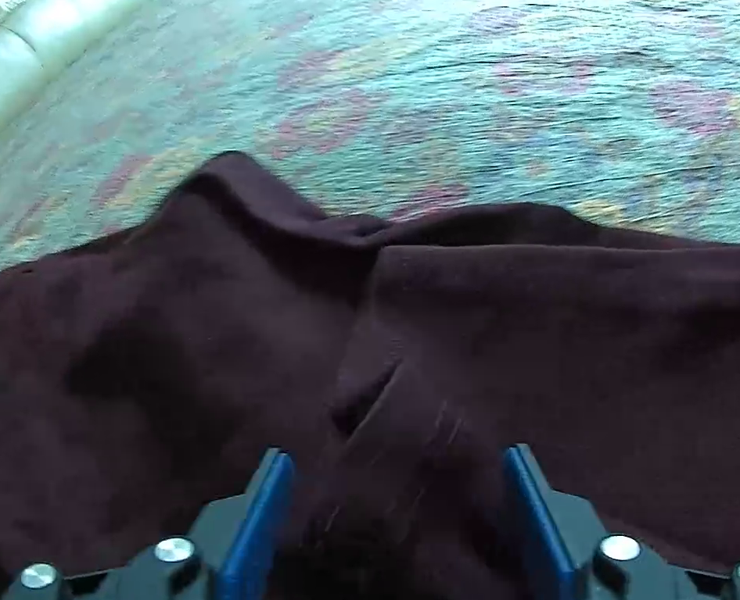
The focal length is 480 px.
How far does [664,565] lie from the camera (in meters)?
0.06

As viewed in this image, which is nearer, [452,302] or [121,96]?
[452,302]

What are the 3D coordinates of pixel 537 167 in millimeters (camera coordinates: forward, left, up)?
(206, -77, 62)

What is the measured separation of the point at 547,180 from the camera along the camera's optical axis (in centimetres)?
19.9

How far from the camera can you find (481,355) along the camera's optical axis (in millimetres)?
143

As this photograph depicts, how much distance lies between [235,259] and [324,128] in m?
0.12

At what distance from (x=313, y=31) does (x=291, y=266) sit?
0.36m

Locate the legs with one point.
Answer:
(671, 363)

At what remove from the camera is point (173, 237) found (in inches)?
8.48

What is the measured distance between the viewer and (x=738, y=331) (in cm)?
11.4

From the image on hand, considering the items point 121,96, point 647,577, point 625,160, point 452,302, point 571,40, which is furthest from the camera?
point 121,96

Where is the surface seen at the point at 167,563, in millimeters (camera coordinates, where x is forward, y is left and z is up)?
(66, 35, -43)

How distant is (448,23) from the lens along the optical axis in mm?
347

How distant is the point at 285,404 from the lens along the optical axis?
0.15m

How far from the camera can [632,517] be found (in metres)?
0.10

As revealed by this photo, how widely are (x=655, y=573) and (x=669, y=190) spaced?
0.553ft

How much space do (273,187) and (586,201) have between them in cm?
14.4

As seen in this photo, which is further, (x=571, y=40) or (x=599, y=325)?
(x=571, y=40)
